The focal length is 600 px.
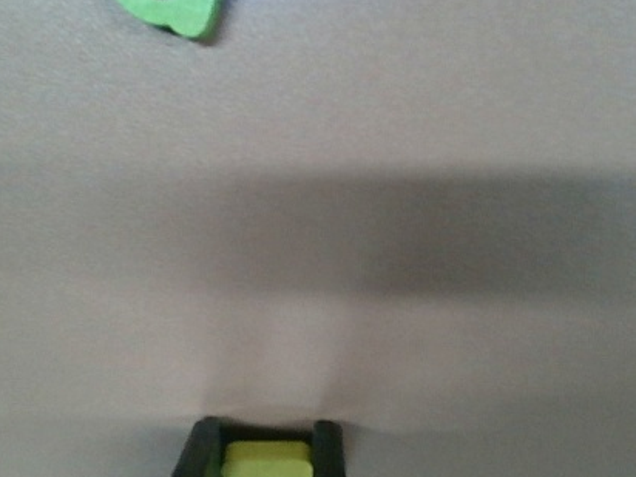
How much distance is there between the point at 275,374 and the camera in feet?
0.507

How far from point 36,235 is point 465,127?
0.108 meters

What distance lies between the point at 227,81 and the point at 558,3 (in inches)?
2.97

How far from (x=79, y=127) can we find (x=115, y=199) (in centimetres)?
1.9

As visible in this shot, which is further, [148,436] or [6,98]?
[148,436]

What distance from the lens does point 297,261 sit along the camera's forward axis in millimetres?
147

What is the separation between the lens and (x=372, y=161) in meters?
0.141

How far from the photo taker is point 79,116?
14.1 cm

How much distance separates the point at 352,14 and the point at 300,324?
2.95 inches

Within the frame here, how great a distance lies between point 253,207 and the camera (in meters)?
0.144

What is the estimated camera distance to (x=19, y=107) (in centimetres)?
14.0

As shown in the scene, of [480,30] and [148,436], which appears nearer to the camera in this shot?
[480,30]

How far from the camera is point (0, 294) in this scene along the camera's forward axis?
0.152 meters

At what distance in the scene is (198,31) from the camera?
127mm

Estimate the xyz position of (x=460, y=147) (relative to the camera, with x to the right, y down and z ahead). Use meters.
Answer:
(0.033, -0.021, 0.139)

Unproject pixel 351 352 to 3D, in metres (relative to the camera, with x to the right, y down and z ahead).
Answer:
(0.008, 0.029, 0.152)

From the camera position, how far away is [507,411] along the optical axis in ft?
0.508

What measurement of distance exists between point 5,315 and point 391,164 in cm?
10.6

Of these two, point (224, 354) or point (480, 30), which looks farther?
point (224, 354)

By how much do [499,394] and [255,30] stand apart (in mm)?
108

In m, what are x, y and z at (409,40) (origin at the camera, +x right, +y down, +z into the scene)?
(0.021, -0.044, 0.134)
